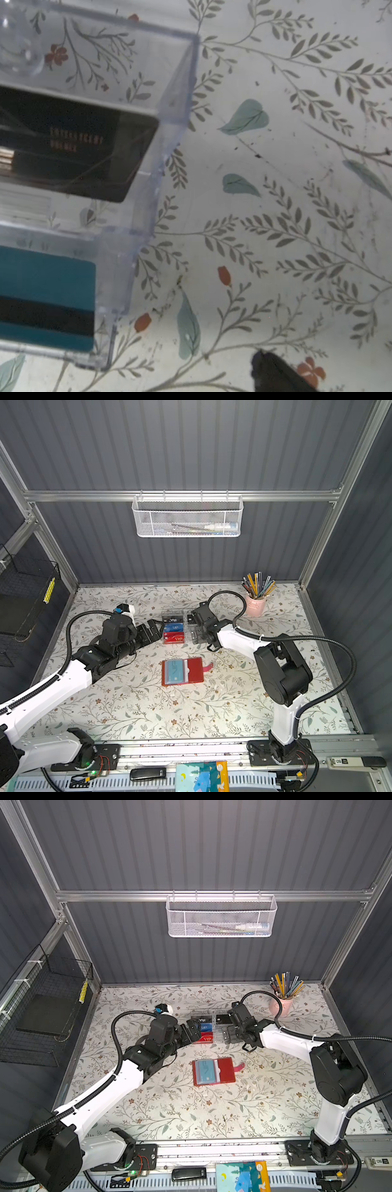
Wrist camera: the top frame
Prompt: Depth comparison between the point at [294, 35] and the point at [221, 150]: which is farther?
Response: Looks like the point at [294, 35].

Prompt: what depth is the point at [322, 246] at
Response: I'd say 0.205 metres.

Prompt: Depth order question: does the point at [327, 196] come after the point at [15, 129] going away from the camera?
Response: yes

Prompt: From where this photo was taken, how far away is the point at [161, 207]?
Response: It's 0.173 metres away.

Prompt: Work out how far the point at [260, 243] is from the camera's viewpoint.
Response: Approximately 0.191 metres.

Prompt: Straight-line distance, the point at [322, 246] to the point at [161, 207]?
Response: I'd say 0.095 metres.

